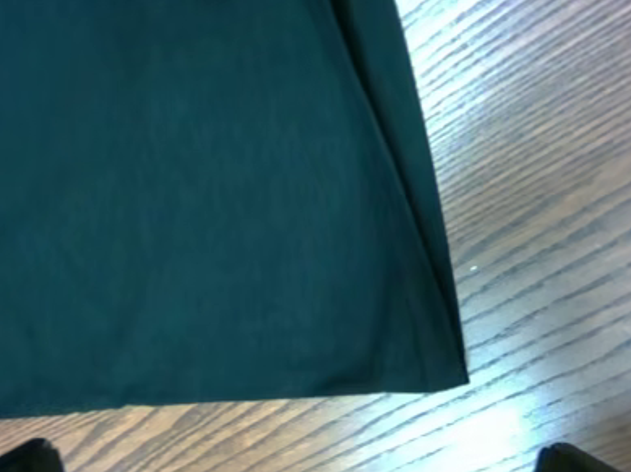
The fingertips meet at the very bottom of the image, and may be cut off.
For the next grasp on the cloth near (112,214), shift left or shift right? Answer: Left, that's it.
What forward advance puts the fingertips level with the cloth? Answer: 17.8 centimetres from the fingertips.
